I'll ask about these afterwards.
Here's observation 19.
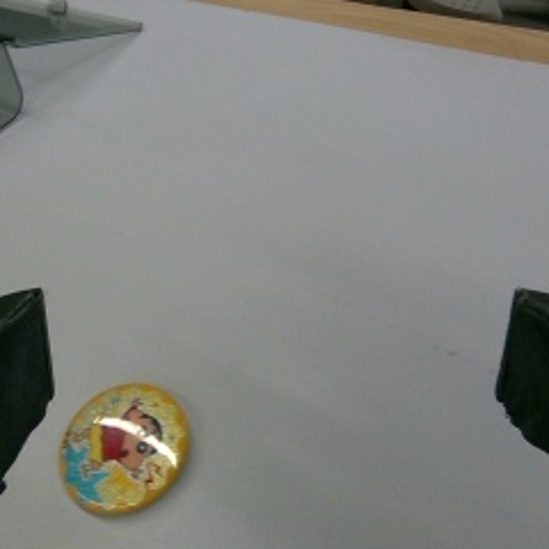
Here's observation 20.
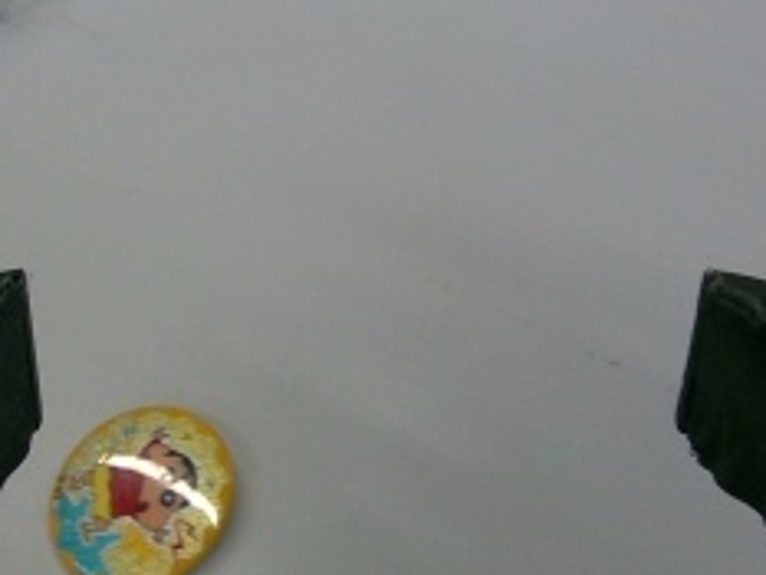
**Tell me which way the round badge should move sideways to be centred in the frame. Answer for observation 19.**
right

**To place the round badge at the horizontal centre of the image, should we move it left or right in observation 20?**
right

